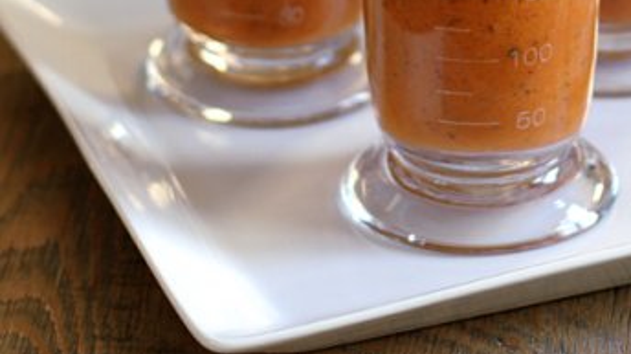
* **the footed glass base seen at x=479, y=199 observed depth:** 29 inches
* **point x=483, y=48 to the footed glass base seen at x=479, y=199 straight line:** 2 inches
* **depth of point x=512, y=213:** 29 inches
